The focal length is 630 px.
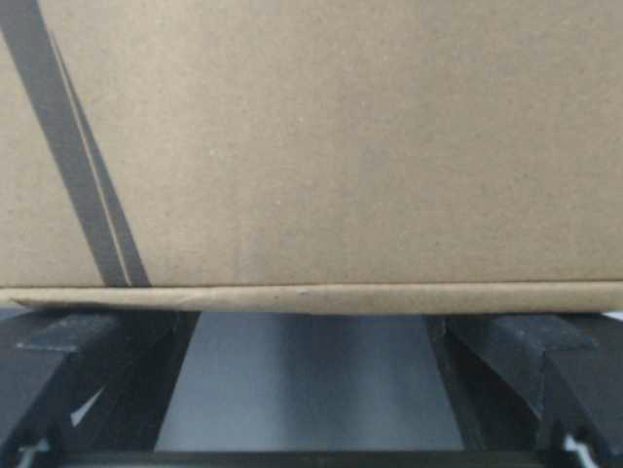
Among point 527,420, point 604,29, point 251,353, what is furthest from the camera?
point 251,353

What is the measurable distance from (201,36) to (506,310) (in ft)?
0.20

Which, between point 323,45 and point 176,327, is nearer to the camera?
point 323,45

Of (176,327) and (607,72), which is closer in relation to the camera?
(607,72)

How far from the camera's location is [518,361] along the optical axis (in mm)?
94

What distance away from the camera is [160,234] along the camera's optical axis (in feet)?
0.30

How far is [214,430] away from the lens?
0.21 meters

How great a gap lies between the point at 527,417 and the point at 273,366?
0.10 metres

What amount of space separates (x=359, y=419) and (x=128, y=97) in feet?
0.48

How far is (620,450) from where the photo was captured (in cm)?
7.6

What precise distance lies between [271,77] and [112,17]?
0.068 feet

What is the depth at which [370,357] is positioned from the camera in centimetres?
20.5

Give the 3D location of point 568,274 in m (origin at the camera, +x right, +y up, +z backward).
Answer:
(0.039, -0.005, -0.094)

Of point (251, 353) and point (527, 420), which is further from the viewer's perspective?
point (251, 353)

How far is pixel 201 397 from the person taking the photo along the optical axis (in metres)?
0.21

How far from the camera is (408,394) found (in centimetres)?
20.3

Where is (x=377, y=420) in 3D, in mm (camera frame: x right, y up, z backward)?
(22, -57, -203)

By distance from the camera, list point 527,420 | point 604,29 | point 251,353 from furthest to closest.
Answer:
point 251,353
point 527,420
point 604,29

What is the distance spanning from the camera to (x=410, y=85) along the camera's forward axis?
80 millimetres

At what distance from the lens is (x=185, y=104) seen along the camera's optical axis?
83mm

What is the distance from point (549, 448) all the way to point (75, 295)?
0.238 ft

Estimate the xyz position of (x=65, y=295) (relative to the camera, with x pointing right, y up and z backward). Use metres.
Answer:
(-0.038, -0.008, -0.098)

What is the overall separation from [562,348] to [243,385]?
136 millimetres
